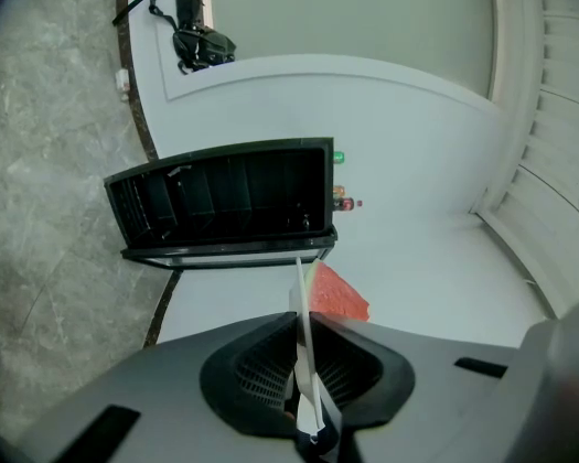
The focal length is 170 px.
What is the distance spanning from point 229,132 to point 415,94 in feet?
3.204

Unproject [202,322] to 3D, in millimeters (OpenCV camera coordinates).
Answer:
(-458, 472, 765)

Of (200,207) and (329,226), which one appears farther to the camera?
(200,207)

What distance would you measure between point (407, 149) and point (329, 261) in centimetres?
78.2

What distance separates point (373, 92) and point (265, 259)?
103.7 centimetres

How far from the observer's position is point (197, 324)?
75.7cm

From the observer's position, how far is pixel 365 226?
1.027m

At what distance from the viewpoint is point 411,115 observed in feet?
2.062

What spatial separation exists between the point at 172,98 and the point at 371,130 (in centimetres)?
101.8

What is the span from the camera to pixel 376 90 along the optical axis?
0.588 metres

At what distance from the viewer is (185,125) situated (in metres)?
0.699

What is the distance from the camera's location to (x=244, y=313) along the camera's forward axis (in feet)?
2.572

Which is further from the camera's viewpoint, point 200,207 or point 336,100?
point 200,207

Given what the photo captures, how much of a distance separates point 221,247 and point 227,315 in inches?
15.95

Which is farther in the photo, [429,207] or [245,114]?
[429,207]

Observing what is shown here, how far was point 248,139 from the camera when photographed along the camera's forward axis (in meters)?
0.751

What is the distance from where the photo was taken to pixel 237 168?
2.535 ft

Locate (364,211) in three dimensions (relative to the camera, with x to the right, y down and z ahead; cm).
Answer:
(46.3, -12.6, 96.2)

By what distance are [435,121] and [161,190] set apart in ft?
4.959

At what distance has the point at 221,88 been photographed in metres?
0.610

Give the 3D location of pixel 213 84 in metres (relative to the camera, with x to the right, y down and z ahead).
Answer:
(-0.371, -0.682, 0.593)
